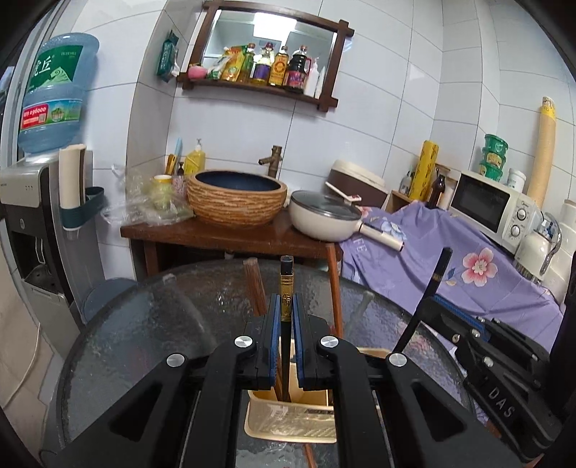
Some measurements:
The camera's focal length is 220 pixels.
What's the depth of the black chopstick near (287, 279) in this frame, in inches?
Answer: 4.6 inches
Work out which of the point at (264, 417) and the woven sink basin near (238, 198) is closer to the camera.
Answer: the point at (264, 417)
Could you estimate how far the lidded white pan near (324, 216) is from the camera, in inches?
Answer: 28.7 inches
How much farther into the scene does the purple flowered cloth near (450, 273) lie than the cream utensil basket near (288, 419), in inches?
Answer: 21.5 inches
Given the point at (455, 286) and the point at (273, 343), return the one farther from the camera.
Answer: the point at (455, 286)
